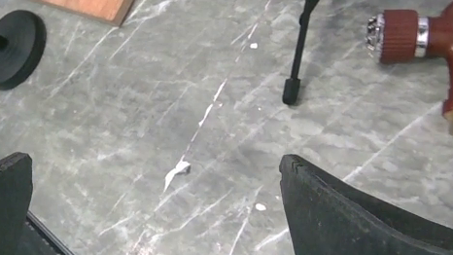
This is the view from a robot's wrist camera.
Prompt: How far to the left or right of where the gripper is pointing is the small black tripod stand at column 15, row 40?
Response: left by 19.2 cm

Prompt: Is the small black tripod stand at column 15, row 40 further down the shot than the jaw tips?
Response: no

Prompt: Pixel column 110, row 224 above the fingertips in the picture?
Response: no

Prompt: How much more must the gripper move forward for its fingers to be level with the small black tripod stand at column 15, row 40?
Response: 32.8 cm

